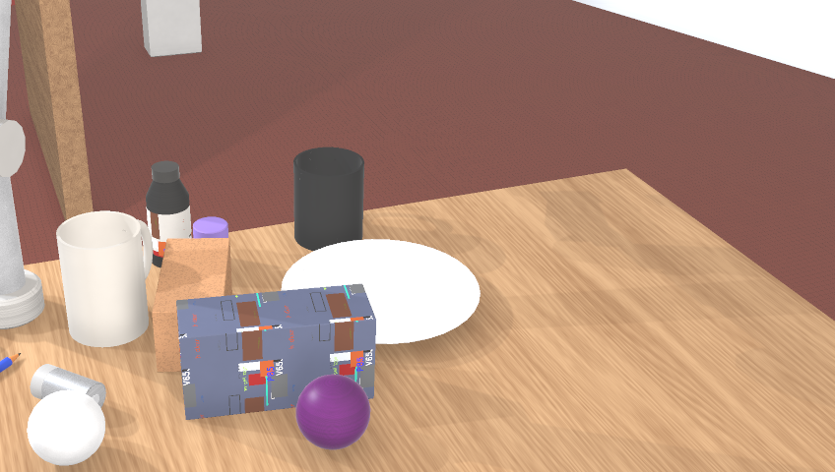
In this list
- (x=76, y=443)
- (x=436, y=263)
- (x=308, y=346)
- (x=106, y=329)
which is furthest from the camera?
(x=436, y=263)

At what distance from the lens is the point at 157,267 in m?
1.229

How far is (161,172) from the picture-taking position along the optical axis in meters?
1.179

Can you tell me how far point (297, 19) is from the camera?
440.3 centimetres

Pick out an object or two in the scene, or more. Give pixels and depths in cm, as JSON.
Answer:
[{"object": "ball", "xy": [66, 428], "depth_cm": 89.8}, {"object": "bottle", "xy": [166, 207], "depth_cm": 119.0}]

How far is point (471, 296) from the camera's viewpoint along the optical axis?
117.0 cm

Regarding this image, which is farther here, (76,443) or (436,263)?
(436,263)

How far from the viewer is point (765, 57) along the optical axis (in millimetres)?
4239

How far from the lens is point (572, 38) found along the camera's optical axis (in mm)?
4341

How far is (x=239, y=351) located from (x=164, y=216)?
0.284 m

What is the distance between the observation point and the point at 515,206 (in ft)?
4.615

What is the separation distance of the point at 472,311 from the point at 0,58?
1.738 ft

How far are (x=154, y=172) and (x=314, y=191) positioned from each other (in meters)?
0.181

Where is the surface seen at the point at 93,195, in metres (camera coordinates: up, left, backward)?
(0.112, 0.892, -2.957)

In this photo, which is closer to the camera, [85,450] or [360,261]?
[85,450]

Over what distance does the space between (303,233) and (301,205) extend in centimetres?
3.7

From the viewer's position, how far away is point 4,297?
1.097 metres

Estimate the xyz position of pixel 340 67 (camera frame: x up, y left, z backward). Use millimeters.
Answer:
(617, 282, -3930)
